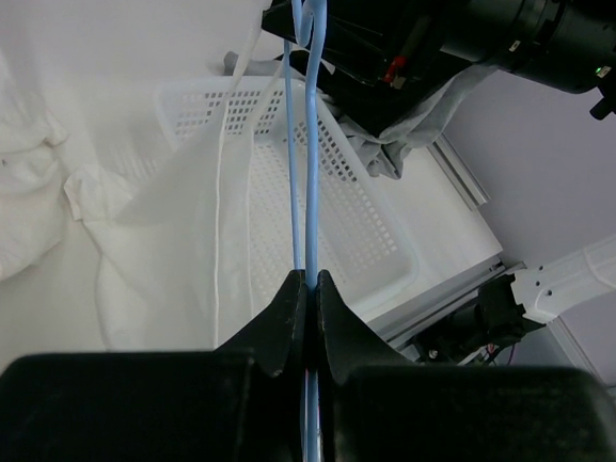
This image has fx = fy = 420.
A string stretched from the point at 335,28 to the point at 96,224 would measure 14.5 in.
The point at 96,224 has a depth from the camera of 18.9 in.
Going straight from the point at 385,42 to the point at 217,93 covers 13.9 in.
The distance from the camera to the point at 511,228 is 35.0 in.
